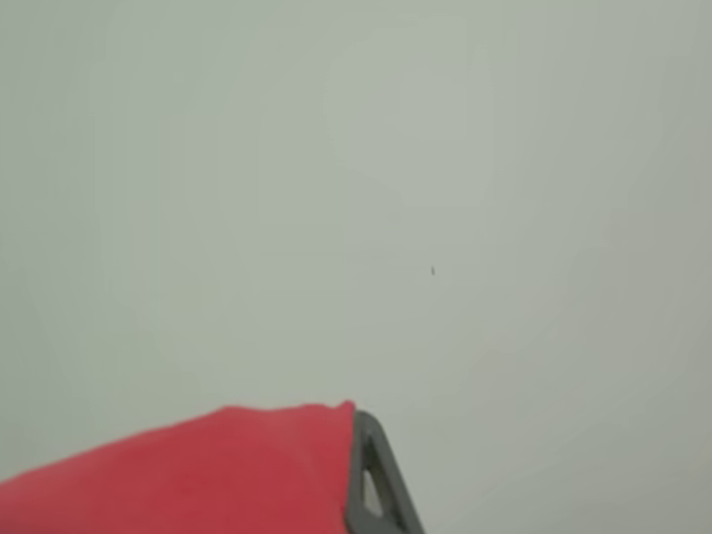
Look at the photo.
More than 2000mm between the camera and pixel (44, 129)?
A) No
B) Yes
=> A)
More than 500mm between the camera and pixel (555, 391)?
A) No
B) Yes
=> B)
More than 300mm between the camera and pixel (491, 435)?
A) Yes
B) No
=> A)
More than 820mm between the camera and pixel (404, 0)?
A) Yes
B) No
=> B)
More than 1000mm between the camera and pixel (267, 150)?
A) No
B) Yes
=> A)
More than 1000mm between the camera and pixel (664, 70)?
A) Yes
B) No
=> B)
